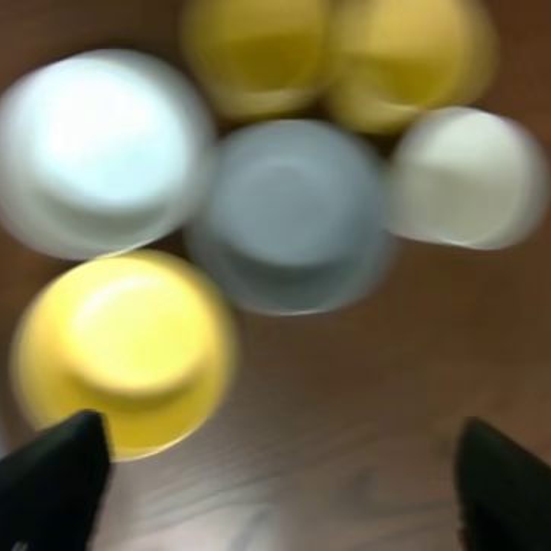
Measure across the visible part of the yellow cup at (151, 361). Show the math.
True size ~ 13.4 cm
Opposite edges: (29, 308), (224, 393)
Size in pixels = sqrt((224 - 29)**2 + (393 - 308)**2) = 213 px
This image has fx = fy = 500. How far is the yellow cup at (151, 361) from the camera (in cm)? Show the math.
Distance = focal length * true size / size in pixels = 500 * 13.4 / 213 = 31.5 cm
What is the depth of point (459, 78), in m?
0.281
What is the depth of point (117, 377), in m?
0.335
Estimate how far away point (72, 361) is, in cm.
32.6
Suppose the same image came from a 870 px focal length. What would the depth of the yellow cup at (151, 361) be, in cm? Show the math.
Distance = focal length * true size / size in pixels = 870 * 13.4 / 213 = 54.7 cm
